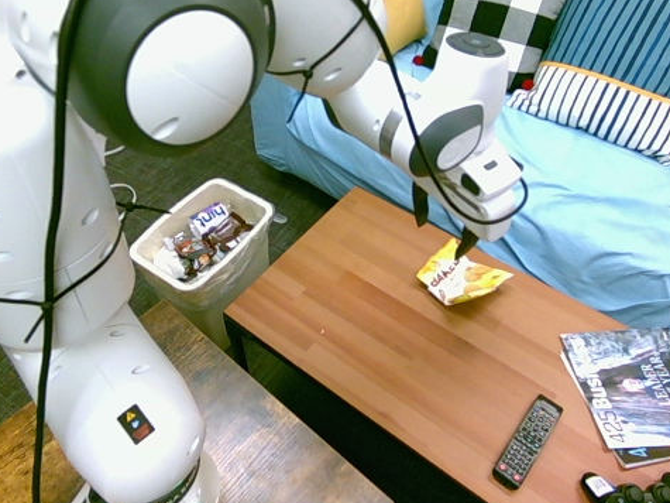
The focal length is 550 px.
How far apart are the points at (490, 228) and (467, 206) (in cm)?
4.6
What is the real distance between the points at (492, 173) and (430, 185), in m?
0.13
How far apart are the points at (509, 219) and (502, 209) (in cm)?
3.0
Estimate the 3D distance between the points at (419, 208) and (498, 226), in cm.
17.3
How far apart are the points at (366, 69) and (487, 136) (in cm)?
29.7
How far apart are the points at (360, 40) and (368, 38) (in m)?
0.01
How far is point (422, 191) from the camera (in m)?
0.85
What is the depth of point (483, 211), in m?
0.73
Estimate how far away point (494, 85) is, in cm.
62.6
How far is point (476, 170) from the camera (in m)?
0.69
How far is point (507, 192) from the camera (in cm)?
71.1
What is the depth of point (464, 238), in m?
0.81
